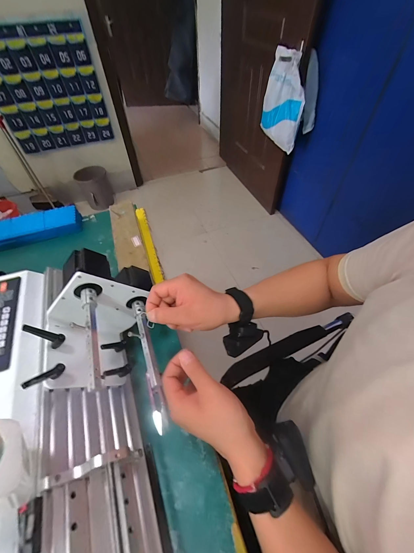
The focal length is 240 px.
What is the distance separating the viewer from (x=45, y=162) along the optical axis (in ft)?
5.29

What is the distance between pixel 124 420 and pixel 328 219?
1.62 m

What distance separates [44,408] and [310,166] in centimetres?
142.7

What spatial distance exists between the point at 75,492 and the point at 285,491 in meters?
0.22

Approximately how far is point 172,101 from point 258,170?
1469mm

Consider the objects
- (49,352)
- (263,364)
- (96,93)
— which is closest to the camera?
(49,352)

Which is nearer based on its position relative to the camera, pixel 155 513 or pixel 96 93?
pixel 155 513

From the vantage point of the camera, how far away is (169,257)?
57.26 inches

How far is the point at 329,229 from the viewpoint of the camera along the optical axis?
1.61 metres

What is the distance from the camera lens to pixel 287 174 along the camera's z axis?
137.6 cm

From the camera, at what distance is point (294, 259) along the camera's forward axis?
1474mm

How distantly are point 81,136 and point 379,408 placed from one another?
6.440 ft

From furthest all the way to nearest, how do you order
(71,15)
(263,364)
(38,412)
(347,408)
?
(71,15) → (263,364) → (38,412) → (347,408)

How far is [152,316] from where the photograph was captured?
0.34m

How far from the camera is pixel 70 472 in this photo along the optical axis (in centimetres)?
25.0

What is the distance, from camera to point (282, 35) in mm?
926

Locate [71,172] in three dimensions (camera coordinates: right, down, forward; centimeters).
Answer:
(-97.4, -74.9, 170.3)

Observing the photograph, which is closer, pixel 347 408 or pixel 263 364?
pixel 347 408

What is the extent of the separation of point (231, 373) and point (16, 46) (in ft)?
6.29

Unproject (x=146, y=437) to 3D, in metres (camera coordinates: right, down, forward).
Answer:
(-0.095, 0.253, 0.372)

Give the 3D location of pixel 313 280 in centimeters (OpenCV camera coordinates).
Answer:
(18.6, 0.8, 41.1)

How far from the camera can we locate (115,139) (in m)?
1.59
